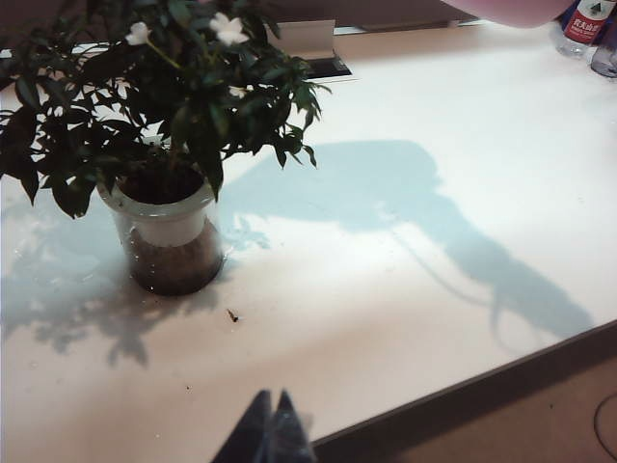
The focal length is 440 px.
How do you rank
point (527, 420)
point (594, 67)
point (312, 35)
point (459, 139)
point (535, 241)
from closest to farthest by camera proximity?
point (535, 241), point (459, 139), point (312, 35), point (594, 67), point (527, 420)

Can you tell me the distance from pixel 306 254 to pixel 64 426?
296 mm

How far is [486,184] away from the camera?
0.67m

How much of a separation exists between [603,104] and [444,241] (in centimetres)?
56.4

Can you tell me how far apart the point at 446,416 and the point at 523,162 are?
0.69 m

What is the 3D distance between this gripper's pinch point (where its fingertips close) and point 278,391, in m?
0.35

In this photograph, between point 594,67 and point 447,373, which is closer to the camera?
point 447,373

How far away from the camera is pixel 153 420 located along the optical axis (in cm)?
39.7

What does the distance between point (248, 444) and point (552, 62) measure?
110.8 cm

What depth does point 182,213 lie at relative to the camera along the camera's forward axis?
0.38 m

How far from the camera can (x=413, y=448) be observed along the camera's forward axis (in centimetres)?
104.1

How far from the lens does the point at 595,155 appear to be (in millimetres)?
756

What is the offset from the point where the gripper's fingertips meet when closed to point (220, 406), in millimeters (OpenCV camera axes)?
(-81, 125, 318)

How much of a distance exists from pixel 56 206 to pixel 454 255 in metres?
0.50

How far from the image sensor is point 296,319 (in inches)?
18.91

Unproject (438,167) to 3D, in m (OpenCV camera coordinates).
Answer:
(0.188, -0.101, 0.680)

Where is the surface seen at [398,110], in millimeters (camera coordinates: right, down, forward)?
(143, -214, 767)

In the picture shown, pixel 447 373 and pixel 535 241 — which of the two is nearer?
pixel 447 373

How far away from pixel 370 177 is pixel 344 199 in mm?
64

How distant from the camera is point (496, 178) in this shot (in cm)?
68.1

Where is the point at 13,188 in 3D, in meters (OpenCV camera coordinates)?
(-0.377, -0.055, 0.546)

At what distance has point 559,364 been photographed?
4.064 ft

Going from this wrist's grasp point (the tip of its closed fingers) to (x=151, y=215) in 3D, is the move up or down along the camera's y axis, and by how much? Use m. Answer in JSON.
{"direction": "up", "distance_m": 0.052}

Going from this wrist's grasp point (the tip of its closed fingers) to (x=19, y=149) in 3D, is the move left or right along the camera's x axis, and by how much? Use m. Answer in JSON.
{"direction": "left", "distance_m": 0.198}

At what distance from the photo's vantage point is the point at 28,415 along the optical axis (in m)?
0.39

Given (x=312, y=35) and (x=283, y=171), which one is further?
(x=312, y=35)

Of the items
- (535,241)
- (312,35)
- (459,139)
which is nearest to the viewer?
(535,241)
